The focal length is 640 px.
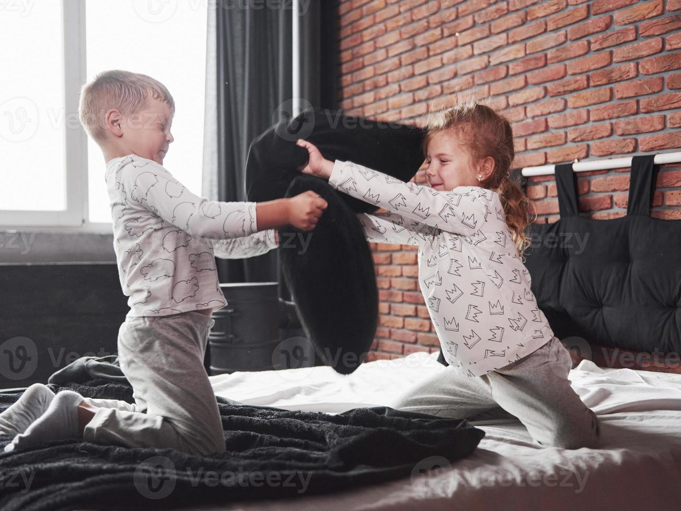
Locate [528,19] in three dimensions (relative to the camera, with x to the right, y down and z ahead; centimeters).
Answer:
(79, -100, 271)

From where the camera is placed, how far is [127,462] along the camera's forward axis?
1.05 metres

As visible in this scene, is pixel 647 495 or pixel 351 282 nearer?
pixel 647 495

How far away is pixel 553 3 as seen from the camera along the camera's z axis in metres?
2.60

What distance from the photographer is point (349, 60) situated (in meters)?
3.84

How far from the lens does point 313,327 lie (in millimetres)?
1468

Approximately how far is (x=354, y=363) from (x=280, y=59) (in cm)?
273

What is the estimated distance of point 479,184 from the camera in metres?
1.65

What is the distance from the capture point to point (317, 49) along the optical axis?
12.1ft

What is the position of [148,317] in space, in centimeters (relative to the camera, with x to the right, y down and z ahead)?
(-39, 12, 128)

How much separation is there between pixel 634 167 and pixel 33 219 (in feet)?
9.16

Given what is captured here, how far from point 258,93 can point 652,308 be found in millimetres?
2470

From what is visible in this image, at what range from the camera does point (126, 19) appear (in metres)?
3.47

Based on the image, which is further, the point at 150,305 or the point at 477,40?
the point at 477,40

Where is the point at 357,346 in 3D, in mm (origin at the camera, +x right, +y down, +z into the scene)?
(38, 209, 1465)

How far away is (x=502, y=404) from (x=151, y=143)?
3.22ft

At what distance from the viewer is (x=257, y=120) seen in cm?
368

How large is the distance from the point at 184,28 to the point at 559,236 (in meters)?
2.43

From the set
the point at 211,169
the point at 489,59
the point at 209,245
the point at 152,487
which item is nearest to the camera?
the point at 152,487

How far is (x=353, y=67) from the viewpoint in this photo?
3.81 meters

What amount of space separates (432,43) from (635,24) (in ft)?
3.73

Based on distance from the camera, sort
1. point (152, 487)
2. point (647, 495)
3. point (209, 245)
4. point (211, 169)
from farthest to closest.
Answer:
1. point (211, 169)
2. point (209, 245)
3. point (647, 495)
4. point (152, 487)

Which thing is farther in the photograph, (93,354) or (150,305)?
(93,354)
